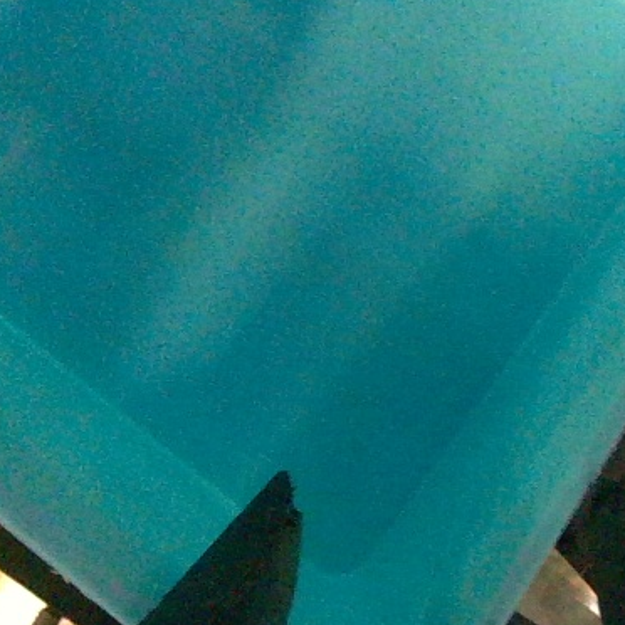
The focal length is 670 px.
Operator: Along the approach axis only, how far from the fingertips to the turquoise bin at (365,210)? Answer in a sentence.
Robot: To be level with the turquoise bin at (365,210), the gripper must still advance 0.108 m.
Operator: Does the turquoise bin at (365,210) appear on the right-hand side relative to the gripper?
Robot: no
